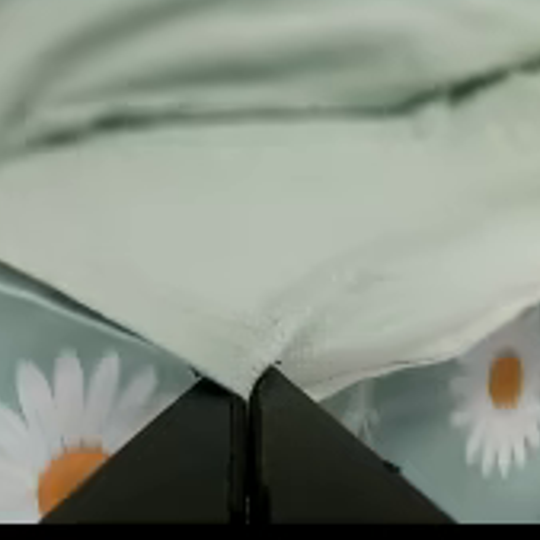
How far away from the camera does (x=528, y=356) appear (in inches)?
21.29

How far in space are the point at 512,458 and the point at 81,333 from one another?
1.092 feet

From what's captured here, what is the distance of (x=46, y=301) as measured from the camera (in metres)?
0.32

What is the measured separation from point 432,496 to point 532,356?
0.13m

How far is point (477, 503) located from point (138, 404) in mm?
266

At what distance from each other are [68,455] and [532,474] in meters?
0.35

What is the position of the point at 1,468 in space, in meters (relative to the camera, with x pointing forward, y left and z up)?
(0.317, 0.111, -0.082)

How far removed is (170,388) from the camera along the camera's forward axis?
1.196ft

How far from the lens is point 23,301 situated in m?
0.32

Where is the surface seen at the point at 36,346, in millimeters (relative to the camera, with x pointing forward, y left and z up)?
(324, 99, -33)

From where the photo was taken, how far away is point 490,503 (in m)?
0.52

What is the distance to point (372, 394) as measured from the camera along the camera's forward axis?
448mm

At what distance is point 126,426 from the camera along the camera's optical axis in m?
0.35

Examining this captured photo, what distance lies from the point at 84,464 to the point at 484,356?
0.28 meters

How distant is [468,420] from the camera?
1.647 ft

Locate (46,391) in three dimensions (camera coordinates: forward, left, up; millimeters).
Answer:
(327, 96, -52)

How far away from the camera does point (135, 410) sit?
0.35 m
